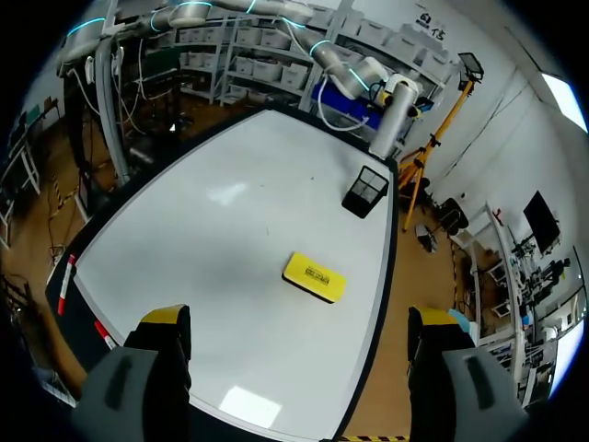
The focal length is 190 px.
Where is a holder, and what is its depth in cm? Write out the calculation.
Location: (365, 192)
Edge pixels: (352, 185), (378, 201)
Size in the image = sqrt((378 - 352)^2 + (201 - 185)^2) = 31 px
True size: about 7.3 cm
Depth = focal length * true size / size in the image = 190 * 7.3 / 31 = 44.7 cm
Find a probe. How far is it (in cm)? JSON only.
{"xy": [386, 129], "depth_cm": 34.7}
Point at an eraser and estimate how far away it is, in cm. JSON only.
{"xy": [313, 277], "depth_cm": 32.2}
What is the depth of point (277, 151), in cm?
54.7
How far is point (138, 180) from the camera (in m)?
0.348
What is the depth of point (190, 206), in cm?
35.8
